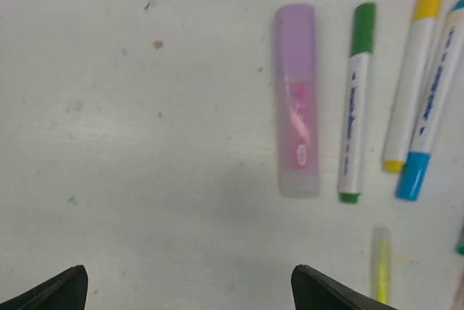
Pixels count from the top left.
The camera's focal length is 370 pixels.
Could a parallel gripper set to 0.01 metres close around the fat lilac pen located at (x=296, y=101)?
No.
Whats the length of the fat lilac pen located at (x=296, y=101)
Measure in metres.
0.122 metres.
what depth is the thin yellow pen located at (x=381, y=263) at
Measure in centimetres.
24.2 centimetres.
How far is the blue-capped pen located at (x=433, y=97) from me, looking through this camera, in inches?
8.8 inches.
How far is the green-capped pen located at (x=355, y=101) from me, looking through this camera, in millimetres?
233 millimetres.
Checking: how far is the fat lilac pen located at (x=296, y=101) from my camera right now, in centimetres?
24.2 centimetres.
